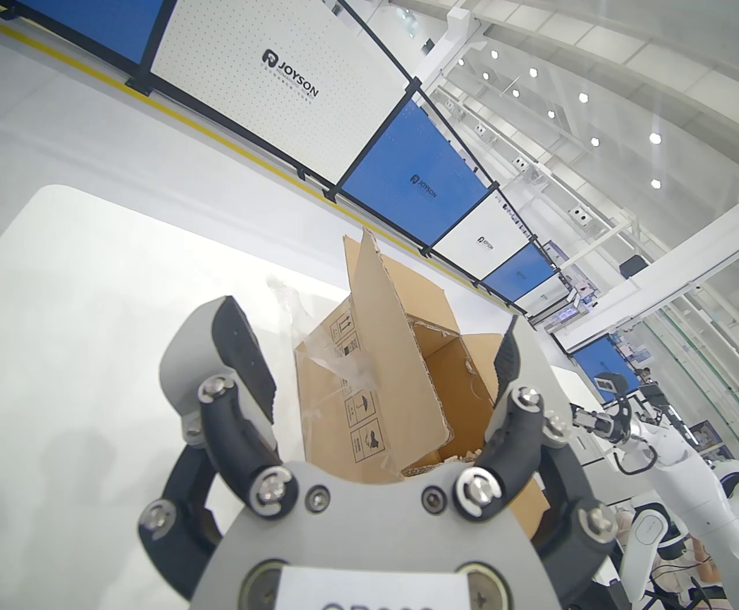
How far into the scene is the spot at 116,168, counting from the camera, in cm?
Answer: 117.6cm.
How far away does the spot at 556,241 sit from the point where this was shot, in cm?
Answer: 593.7cm.
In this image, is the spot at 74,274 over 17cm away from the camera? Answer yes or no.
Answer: Yes.
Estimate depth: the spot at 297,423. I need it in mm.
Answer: 403mm.
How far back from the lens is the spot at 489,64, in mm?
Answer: 5850mm.
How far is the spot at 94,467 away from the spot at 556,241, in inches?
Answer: 285.6in.
